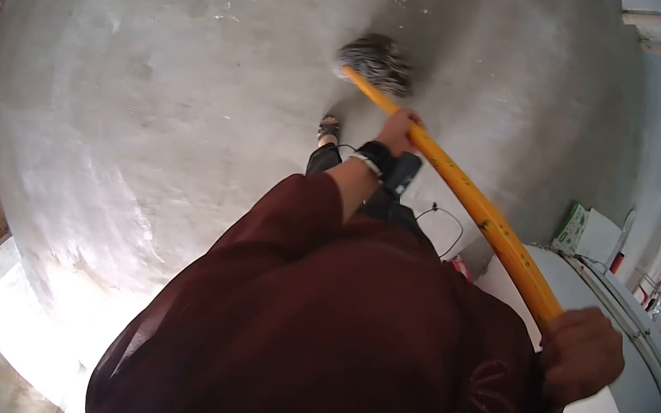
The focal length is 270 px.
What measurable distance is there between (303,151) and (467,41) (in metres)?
1.012

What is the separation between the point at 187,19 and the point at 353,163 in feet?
4.150

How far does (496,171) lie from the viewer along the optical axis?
1.219 m

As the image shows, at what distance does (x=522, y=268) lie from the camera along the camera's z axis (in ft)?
0.624

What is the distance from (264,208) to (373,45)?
3.095 feet

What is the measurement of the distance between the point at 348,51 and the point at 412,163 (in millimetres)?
814

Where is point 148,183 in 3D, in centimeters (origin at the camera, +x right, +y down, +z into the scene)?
(-105.8, -12.1, 127.2)

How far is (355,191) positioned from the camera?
14.29 inches

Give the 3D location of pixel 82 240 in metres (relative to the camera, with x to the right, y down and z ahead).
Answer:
(-2.129, 0.326, 1.496)

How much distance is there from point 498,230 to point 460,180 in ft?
0.290

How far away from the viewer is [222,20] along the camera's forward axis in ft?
3.087

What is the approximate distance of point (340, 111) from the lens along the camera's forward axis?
1.201 meters

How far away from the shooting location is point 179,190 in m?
1.300

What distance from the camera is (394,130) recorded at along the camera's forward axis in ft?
1.346

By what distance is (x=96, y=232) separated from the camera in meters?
1.445

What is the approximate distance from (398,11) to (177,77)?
1116 millimetres

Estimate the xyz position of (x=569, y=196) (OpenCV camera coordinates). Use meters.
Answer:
(1.723, -0.042, 1.311)

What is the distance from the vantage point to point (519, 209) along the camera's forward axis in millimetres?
1365
